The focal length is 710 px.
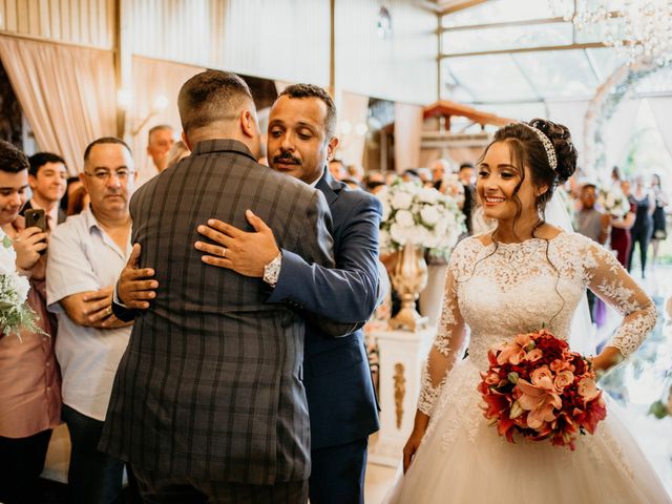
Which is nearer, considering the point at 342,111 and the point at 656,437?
the point at 656,437

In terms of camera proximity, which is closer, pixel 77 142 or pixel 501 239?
pixel 501 239

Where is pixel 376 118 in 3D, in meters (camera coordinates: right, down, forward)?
(0.86, -2.85, 15.12)

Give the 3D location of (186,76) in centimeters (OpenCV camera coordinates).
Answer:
(-211, -248, 1005)

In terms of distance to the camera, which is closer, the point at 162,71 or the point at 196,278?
the point at 196,278

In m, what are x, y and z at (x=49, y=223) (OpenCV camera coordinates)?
(-1.93, -0.19, 4.79)

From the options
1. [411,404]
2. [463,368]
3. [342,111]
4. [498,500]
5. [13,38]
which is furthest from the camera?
[342,111]

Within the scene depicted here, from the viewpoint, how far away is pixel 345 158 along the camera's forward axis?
13297mm

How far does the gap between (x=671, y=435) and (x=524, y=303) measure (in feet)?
1.87

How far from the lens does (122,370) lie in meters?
1.75

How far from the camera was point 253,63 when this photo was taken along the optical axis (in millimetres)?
11273

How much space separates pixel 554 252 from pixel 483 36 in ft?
49.9

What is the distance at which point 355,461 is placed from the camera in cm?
210

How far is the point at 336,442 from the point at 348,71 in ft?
40.2

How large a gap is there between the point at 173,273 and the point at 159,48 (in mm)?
8699

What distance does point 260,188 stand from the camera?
5.42 ft

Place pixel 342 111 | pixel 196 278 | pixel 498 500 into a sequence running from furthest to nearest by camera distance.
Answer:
1. pixel 342 111
2. pixel 498 500
3. pixel 196 278

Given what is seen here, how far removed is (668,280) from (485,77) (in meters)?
7.12

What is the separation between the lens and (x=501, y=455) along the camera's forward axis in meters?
2.13

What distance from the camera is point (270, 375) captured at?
1610 millimetres

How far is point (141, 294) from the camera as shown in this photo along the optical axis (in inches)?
65.6

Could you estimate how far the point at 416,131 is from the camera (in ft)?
53.2

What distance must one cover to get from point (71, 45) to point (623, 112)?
40.2ft
